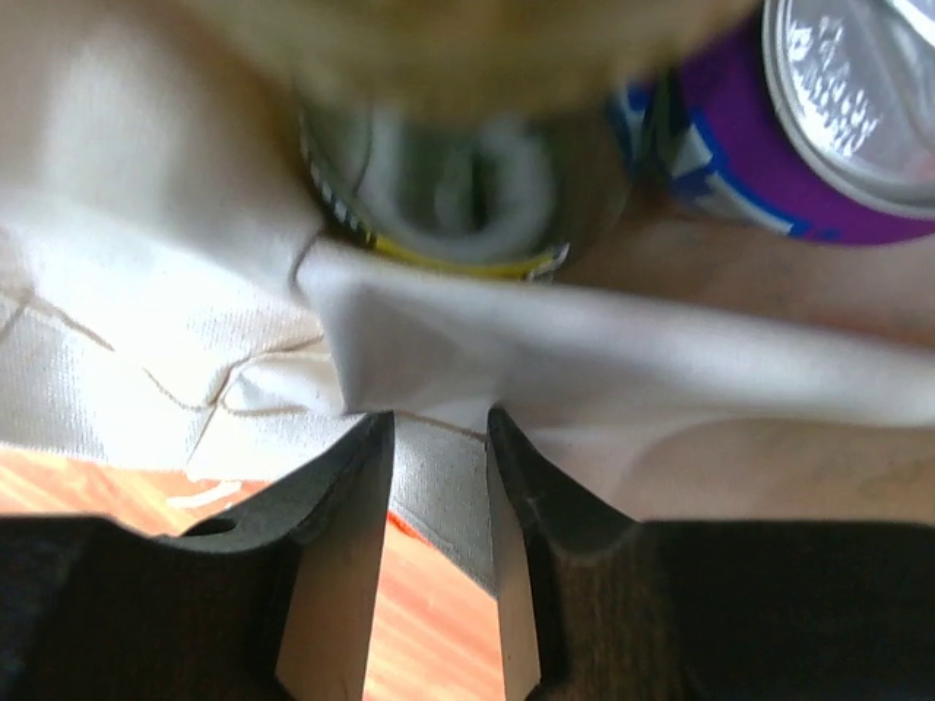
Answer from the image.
To drag a cursor across this photo from the purple can at pixel x=834, y=132 to the blurred yellow-rimmed can at pixel x=439, y=205, which way would you move the mouse, left or right?
Answer:
left
Suppose the robot picks up the blurred yellow-rimmed can at pixel x=439, y=205, then the purple can at pixel x=834, y=132. Which way does its hand move between the picks, left or right?
Answer:
right
Would the canvas bag at pixel x=176, y=292 be on the left or right hand side of a person looking over the camera's shoulder?
Answer:
left
